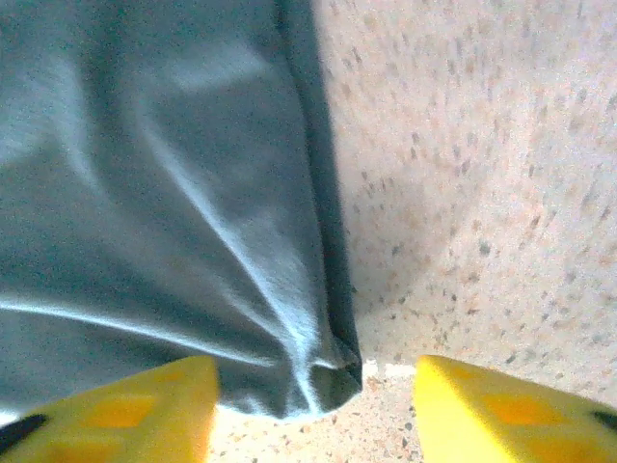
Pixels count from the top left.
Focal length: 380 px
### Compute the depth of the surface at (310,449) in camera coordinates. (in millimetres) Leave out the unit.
138

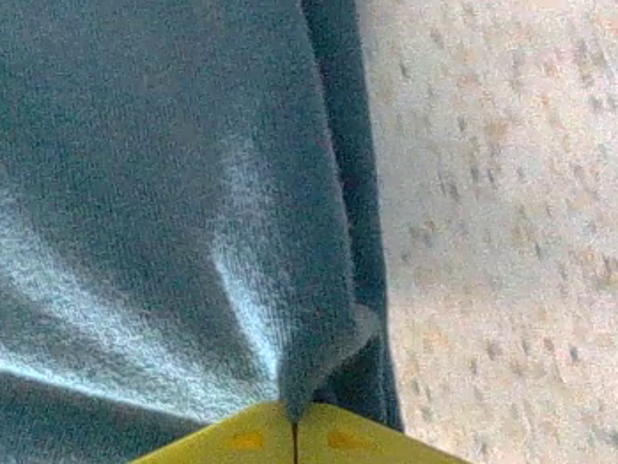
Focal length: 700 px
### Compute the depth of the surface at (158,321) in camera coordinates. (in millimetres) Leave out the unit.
130

